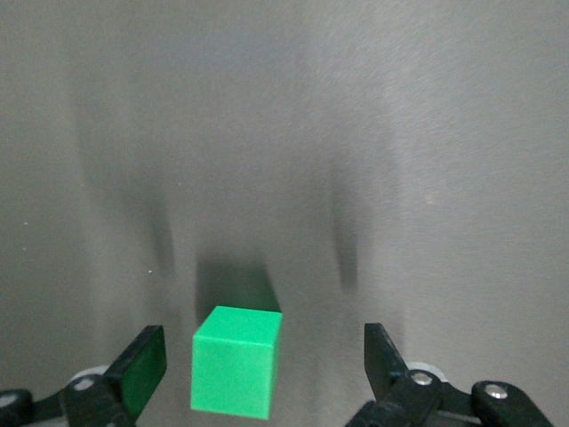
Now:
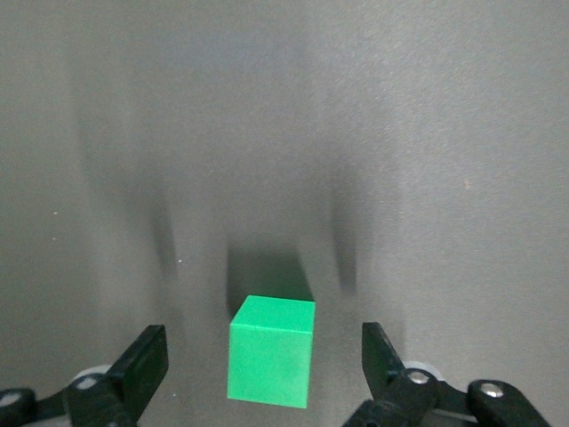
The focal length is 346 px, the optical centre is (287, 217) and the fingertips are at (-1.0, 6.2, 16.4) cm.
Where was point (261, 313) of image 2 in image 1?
[225, 325]
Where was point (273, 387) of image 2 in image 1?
[236, 398]
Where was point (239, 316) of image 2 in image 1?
[203, 327]
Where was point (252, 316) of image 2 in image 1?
[216, 328]
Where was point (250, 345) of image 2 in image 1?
[213, 357]
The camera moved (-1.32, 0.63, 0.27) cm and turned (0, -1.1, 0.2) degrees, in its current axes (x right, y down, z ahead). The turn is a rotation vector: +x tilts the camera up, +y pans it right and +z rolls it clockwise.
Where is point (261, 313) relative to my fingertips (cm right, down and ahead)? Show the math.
Same point in image 1: (225, 325)
Lens distortion: small
With the camera's turn undone = (225, 325) rotated by (0, 1.1, -0.2) degrees = (232, 325)
Shift in x = 232 - 261 = -29 px
Pixels from centre = 232 - 287 = -55 px
Depth = (focal length * move right - pixels from centre * move ahead) / shift = (346 * (-1.32) - (-55) * 0.27) / (-29) = (-456.72 - (-14.85)) / (-29) = -441.87 / (-29) = 15.2 cm
Right of the camera = (x - centre x) * depth / focal length = (261 - 287) * 15.2 / 346 = -1.1 cm
Down from the camera = (y - centre y) * depth / focal length = (313 - 217) * 15.2 / 346 = 4.2 cm
From the fingertips = (right, down, depth) - fingertips = (-1.1, 4.2, 15.2) - (-1.0, 6.2, 16.4) = (-0.1, -2.0, -1.2) cm
Between the fingers? no
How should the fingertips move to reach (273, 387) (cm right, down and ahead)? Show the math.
Same point in image 1: (236, 398)
Lens distortion: small
With the camera's turn undone = (236, 398) rotated by (0, 1.1, -0.2) degrees = (243, 398)
Shift in x = 243 - 273 = -30 px
Pixels from centre = 243 - 287 = -44 px
Depth = (focal length * move right - pixels from centre * move ahead) / shift = (346 * (-1.32) - (-44) * 0.27) / (-30) = (-456.72 - (-11.88)) / (-30) = -444.84 / (-30) = 14.8 cm
Right of the camera = (x - centre x) * depth / focal length = (273 - 287) * 14.8 / 346 = -0.6 cm
Down from the camera = (y - centre y) * depth / focal length = (387 - 217) * 14.8 / 346 = 7.3 cm
From the fingertips = (right, down, depth) - fingertips = (-0.6, 7.3, 14.8) - (-1.0, 6.2, 16.4) = (0.4, 1.1, -1.6) cm
Between the fingers? yes
